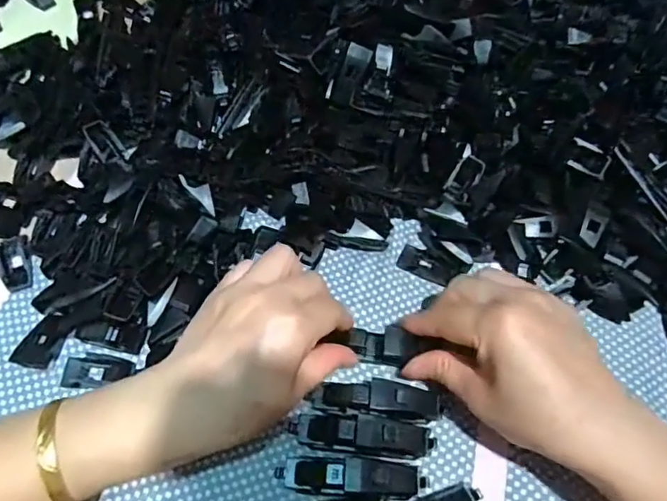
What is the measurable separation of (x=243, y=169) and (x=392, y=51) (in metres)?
0.134

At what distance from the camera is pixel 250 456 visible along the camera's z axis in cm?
30.4

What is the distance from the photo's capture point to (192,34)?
1.366 ft

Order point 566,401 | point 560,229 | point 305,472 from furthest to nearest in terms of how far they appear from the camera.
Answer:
point 560,229 → point 305,472 → point 566,401

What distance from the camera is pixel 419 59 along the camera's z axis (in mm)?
380

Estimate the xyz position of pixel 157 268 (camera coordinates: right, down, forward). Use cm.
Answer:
(-11.1, 1.2, 33.7)

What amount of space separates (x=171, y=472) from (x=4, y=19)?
1.378ft

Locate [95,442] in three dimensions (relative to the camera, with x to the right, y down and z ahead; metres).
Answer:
(-0.110, 0.088, 0.246)

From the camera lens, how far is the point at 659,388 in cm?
33.2

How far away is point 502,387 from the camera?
254mm

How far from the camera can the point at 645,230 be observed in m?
0.363

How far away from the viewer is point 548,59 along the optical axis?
394 mm

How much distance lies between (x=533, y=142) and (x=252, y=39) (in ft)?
0.725

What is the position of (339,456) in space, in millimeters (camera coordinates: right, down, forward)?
(3, 115, 300)

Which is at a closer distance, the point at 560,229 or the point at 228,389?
the point at 228,389

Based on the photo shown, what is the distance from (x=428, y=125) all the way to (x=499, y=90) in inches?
2.68

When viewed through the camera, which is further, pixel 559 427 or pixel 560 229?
pixel 560 229

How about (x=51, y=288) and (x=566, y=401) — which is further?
(x=51, y=288)

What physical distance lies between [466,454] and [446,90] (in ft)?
0.788

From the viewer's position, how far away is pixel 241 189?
1.201 feet

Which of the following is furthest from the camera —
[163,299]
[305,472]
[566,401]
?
[163,299]

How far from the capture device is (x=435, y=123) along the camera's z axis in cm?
36.0

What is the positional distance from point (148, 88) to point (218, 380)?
0.811 ft
